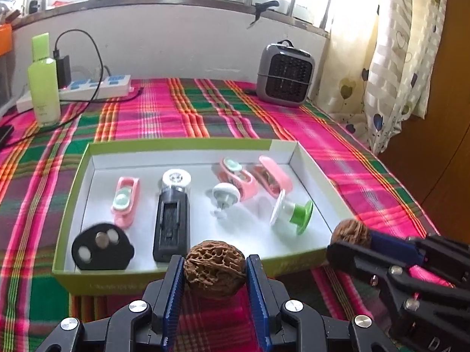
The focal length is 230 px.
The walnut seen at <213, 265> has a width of 1.1 inches.
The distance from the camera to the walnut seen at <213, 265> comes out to 4.0 inches.
